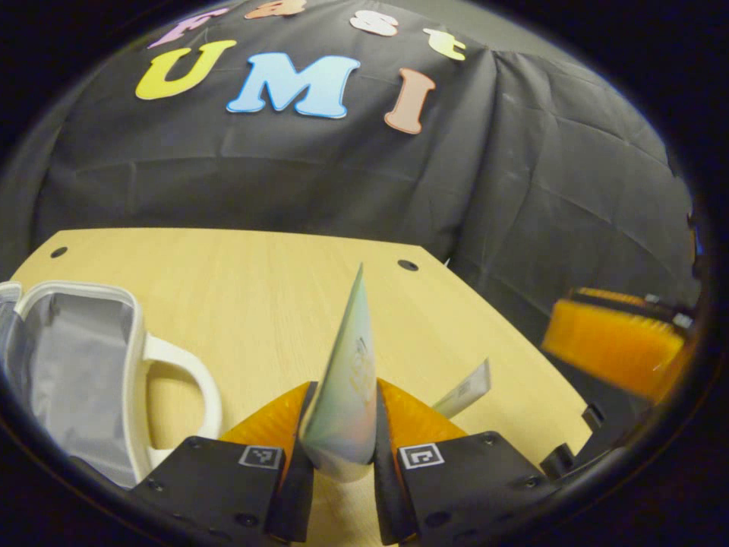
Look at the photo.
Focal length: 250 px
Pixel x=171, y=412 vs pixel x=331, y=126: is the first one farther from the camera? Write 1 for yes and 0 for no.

0

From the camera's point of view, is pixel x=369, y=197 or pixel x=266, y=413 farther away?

The farther one is pixel x=369, y=197.

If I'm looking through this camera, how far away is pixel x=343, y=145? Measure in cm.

68.9 cm, roughly.

